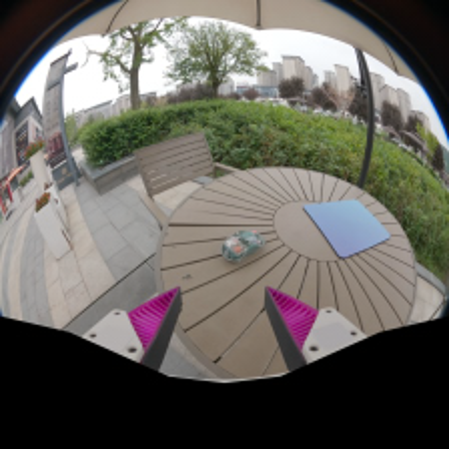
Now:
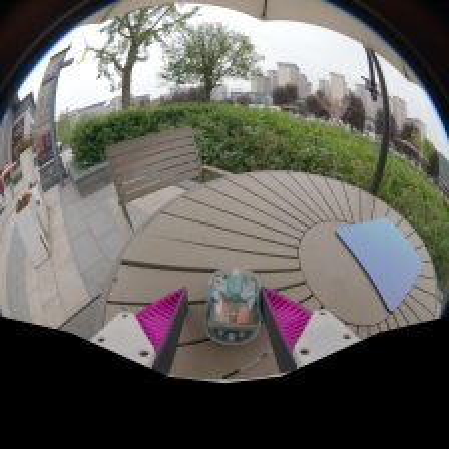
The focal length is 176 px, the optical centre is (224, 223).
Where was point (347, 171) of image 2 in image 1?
[343, 163]
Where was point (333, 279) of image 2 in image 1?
[294, 233]
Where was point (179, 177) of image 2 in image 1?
[194, 173]
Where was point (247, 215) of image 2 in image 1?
[244, 198]
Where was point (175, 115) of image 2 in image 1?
[185, 113]
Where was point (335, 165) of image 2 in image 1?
[333, 158]
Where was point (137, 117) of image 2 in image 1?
[148, 117]
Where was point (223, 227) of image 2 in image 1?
[229, 205]
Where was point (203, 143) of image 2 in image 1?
[213, 141]
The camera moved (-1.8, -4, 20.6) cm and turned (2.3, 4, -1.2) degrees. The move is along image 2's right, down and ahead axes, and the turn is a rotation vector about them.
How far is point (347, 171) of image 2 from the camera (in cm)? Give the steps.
In image 1: (343, 163)
Lens distortion: too large to triangulate
Depth by eye: about 124.3 cm
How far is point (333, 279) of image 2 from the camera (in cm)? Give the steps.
In image 1: (294, 233)
Lens distortion: too large to triangulate
Depth by eye: about 21.3 cm
